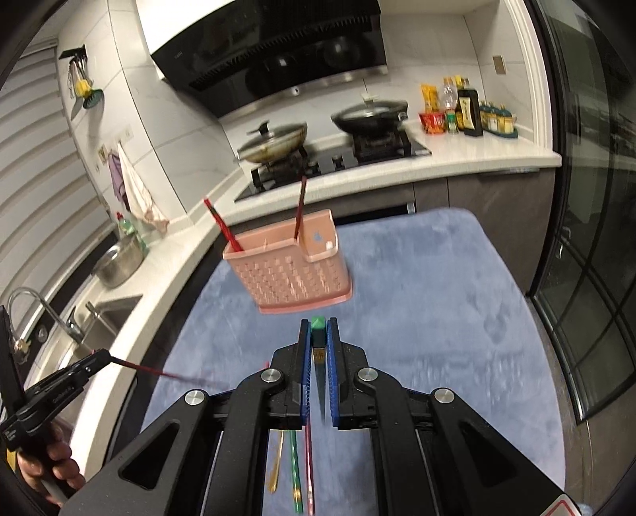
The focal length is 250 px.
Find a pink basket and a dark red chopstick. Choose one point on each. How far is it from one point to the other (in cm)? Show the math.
Pink basket: at (288, 274), depth: about 39.7 cm
Dark red chopstick: at (230, 237), depth: about 41.9 cm
Difference across the image: about 12.6 cm
Depth difference = 41.9 - 39.7 = 2.2 cm
Total distance = sqrt(difference across the image^2 + depth difference^2) = sqrt(12.6^2 + 2.2^2) = 12.8 cm
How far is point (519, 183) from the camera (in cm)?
61.9
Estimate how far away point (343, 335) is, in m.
0.376
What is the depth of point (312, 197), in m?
0.757
